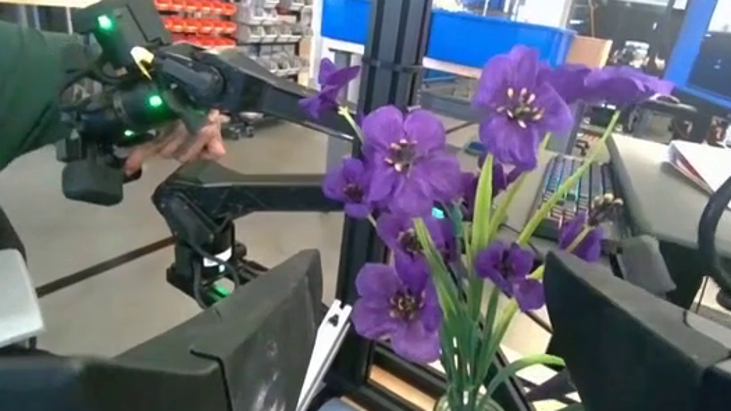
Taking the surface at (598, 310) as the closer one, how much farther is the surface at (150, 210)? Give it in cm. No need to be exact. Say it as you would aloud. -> two hundred forty-nine centimetres
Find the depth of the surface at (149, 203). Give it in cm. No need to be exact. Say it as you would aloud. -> two hundred sixty-three centimetres
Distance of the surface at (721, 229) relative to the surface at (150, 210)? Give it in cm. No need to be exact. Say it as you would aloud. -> two hundred sixty-one centimetres
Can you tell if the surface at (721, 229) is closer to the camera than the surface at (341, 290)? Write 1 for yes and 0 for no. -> 0
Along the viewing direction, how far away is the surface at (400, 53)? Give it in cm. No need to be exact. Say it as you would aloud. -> thirty-one centimetres
